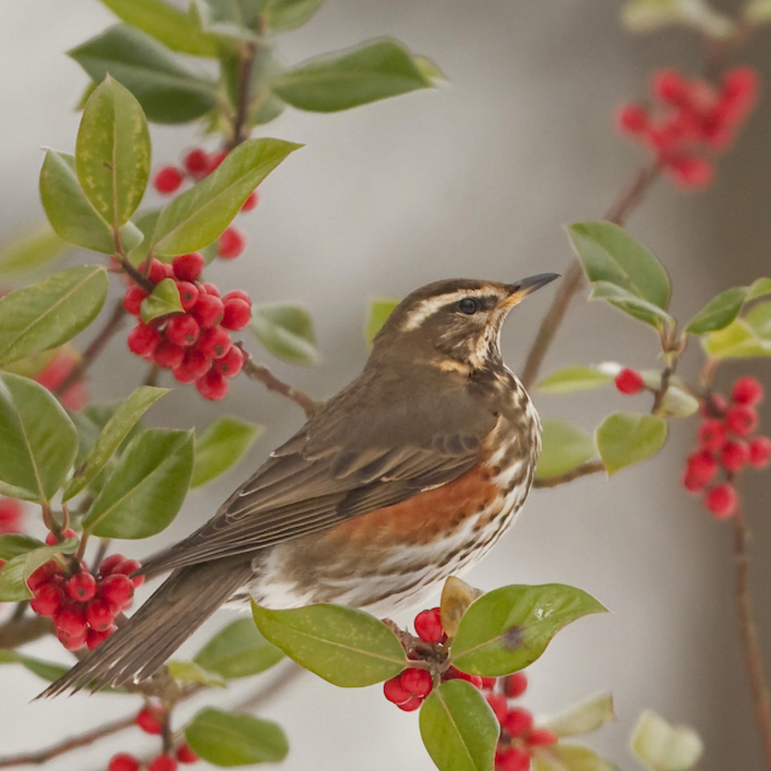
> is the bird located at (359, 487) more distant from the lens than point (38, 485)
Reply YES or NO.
YES
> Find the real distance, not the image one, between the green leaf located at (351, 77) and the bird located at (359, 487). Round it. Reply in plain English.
Looks like 13 cm.
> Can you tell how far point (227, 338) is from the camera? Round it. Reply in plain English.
It's roughly 53 cm from the lens.
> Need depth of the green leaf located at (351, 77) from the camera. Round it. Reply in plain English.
Its depth is about 60 cm.
